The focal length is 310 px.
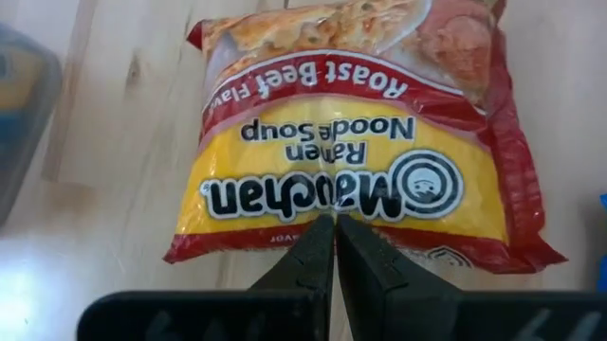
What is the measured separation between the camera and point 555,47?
137mm

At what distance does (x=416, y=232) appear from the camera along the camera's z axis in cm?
9.9

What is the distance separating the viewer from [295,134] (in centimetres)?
11.3

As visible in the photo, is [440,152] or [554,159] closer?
[440,152]

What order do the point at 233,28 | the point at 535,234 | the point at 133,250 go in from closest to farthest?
the point at 535,234 → the point at 233,28 → the point at 133,250

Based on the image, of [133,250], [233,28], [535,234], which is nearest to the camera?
[535,234]

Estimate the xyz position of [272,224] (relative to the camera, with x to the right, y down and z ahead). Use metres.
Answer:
(-0.012, 0.018, 0.109)

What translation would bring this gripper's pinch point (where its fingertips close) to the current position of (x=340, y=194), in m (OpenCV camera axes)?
(0.001, -0.012, -0.005)

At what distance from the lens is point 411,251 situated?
10.4cm

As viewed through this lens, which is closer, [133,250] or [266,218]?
[266,218]

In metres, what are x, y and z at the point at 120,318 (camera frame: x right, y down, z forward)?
(-0.022, 0.017, 0.036)

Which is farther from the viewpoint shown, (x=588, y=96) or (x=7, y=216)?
(x=7, y=216)

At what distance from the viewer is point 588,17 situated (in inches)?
5.37

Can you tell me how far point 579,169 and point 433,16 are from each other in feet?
0.300

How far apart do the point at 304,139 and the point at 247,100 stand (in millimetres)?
27

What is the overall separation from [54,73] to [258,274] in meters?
0.169

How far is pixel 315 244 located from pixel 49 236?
0.568 feet

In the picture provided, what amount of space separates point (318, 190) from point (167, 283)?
0.103 m

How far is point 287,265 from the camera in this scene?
0.223 feet

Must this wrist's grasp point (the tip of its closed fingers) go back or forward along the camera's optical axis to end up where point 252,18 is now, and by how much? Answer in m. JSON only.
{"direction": "forward", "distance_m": 0.021}

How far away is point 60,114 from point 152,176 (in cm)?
7.3

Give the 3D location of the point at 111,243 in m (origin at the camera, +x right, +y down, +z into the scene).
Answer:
(-0.105, 0.038, 0.164)

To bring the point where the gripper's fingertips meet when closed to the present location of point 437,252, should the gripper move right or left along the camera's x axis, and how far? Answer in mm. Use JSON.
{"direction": "right", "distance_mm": 33}

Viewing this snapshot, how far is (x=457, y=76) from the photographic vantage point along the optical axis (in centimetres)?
11.0

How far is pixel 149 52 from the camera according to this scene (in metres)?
0.172

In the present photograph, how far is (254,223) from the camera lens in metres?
0.109

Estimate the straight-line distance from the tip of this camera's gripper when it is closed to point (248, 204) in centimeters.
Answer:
3.2
